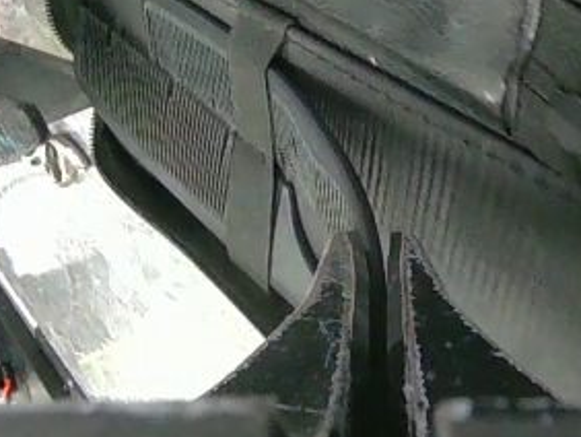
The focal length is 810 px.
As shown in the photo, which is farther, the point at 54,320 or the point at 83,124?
the point at 54,320

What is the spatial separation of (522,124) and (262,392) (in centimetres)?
7.0

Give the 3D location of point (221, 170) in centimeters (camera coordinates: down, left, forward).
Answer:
(-1.3, 1.8, 22.3)

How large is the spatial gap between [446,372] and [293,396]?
17mm

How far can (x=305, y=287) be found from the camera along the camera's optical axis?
0.672 feet

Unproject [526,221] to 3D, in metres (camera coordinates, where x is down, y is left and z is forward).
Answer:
(0.001, -0.041, 0.138)

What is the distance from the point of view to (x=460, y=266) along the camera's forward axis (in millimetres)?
157

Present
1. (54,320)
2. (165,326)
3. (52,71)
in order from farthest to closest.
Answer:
(54,320)
(165,326)
(52,71)

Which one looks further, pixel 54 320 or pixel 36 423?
pixel 54 320

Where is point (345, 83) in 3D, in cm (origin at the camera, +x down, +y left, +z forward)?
(-2.9, -1.2, 16.9)

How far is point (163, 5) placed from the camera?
0.224 meters

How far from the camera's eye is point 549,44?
0.119 meters

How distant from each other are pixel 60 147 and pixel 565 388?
0.261m

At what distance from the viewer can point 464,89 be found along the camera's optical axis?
0.139m

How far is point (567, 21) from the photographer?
0.113 m

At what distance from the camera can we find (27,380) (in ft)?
1.658

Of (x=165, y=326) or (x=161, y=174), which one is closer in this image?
(x=161, y=174)

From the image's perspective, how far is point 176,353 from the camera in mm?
323

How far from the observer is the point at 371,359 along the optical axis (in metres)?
0.093

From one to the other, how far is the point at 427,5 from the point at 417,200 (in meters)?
0.041

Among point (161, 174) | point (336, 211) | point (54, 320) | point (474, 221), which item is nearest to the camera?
point (474, 221)

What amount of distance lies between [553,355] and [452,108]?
1.91 inches

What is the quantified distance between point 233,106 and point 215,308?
92 millimetres
